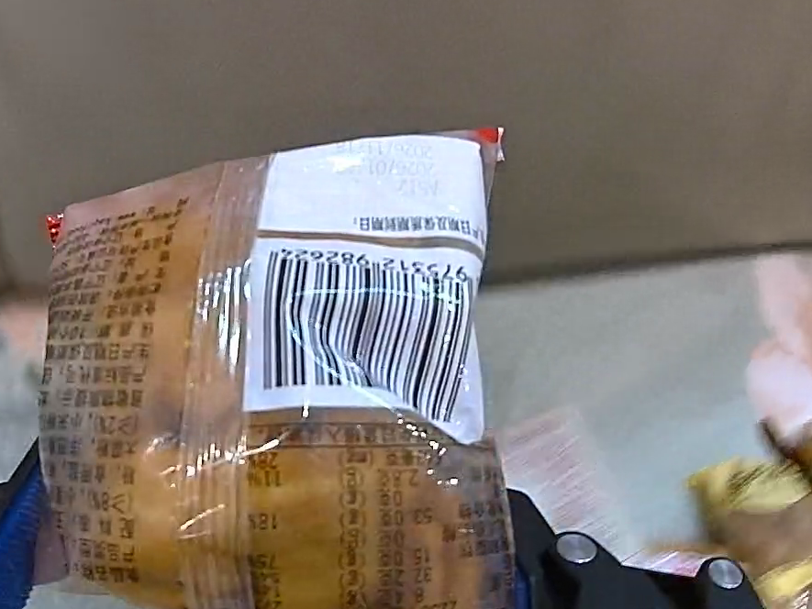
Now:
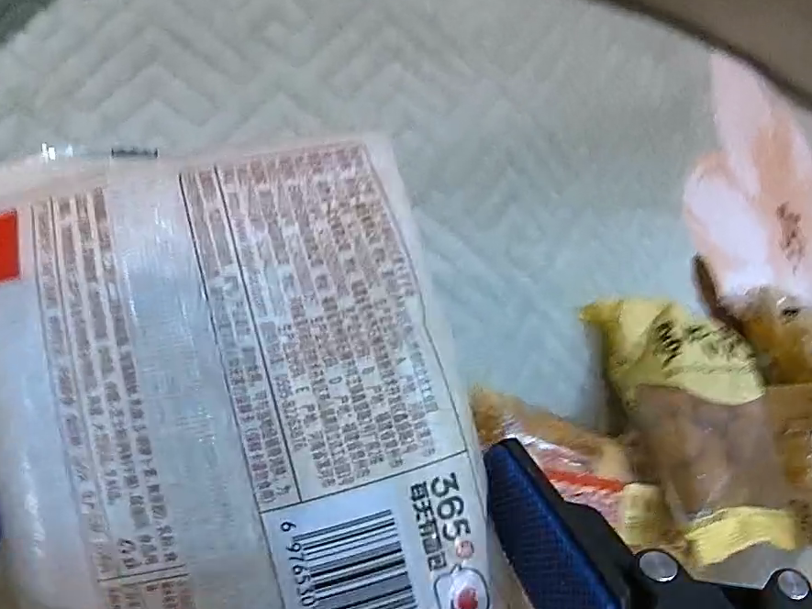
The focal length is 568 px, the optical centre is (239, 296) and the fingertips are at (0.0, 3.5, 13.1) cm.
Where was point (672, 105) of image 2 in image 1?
[729, 318]
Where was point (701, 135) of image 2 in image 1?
[755, 328]
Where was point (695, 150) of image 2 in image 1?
[751, 343]
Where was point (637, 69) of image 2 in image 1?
[705, 305]
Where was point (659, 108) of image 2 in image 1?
[720, 325]
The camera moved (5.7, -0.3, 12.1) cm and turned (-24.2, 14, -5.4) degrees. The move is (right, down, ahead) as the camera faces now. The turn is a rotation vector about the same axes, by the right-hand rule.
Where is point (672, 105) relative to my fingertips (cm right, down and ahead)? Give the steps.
In image 1: (729, 318)
Lens distortion: too large to triangulate
Depth by eye ≈ 14.1 cm
Right of the camera ≈ 14.5 cm
Down from the camera ≈ -6.4 cm
From the fingertips = (right, down, depth) - fingertips = (14.5, -6.4, 14.1) - (0.0, 3.5, 13.1) = (14.5, -9.9, 1.0) cm
Between the fingers? no
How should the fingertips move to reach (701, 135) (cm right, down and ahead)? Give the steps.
In image 1: (755, 328)
Lens distortion: too large to triangulate
Depth by eye ≈ 14.2 cm
Right of the camera ≈ 16.1 cm
Down from the camera ≈ -5.6 cm
From the fingertips = (right, down, depth) - fingertips = (16.1, -5.6, 14.2) - (0.0, 3.5, 13.1) = (16.1, -9.1, 1.1) cm
Between the fingers? no
